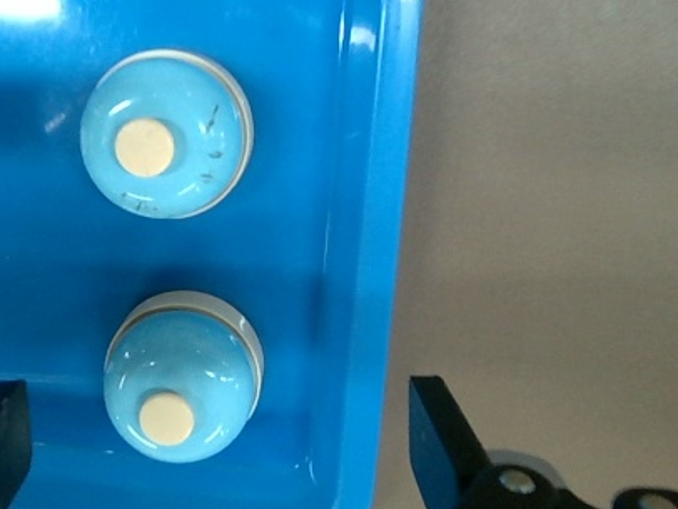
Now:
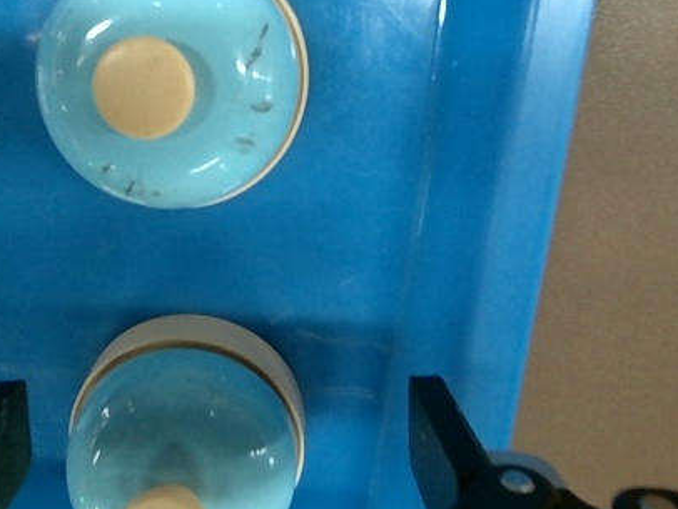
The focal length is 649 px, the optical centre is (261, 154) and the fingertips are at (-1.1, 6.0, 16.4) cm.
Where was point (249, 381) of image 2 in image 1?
[221, 331]
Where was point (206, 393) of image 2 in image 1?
[192, 336]
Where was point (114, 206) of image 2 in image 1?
[130, 218]
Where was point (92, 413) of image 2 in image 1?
[119, 353]
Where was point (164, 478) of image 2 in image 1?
[165, 388]
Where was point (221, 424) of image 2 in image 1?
[203, 358]
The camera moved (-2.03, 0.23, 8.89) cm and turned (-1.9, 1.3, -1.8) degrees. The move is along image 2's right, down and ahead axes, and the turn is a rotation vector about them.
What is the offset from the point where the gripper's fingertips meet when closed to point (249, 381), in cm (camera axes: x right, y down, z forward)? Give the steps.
Same point in image 1: (221, 331)
Lens distortion: small
Without the rotation = (221, 331) rotated by (1.9, -1.3, 1.8) degrees = (201, 307)
Parallax in y = 307 - 381 = -74 px
Pixels from centre = 307 - 154 = 153 px
Depth = (focal length * move down - pixels from centre * move ahead) / parallax = (649 * 0.23 - 153 * 8.89) / (-74) = (149.27 - 1360.17) / (-74) = -1210.9 / (-74) = 16.4 cm
Right of the camera = (x - centre x) * depth / focal length = (249 - 261) * 16.4 / 649 = -0.3 cm
Down from the camera = (y - centre y) * depth / focal length = (381 - 154) * 16.4 / 649 = 5.7 cm
From the fingertips = (right, down, depth) - fingertips = (-0.3, 5.7, 16.4) - (-1.1, 6.0, 16.4) = (0.8, -0.3, 0.0) cm
Is that point where the fingertips would close? yes
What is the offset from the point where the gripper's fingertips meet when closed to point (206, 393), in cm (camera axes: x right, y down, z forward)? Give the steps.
Same point in image 1: (192, 336)
Lens distortion: small
Without the rotation = (192, 336) rotated by (1.9, -1.3, 1.8) degrees = (172, 311)
Parallax in y = 311 - 393 = -82 px
Pixels from centre = 311 - 154 = 157 px
Depth = (focal length * move down - pixels from centre * move ahead) / parallax = (649 * 0.23 - 157 * 8.89) / (-82) = (149.27 - 1395.73) / (-82) = -1246.46 / (-82) = 15.2 cm
Right of the camera = (x - centre x) * depth / focal length = (206 - 261) * 15.2 / 649 = -1.3 cm
Down from the camera = (y - centre y) * depth / focal length = (393 - 154) * 15.2 / 649 = 5.6 cm
From the fingertips = (right, down, depth) - fingertips = (-1.3, 5.6, 15.2) - (-1.1, 6.0, 16.4) = (-0.2, -0.4, -1.2) cm
Is that point where the fingertips would close? yes
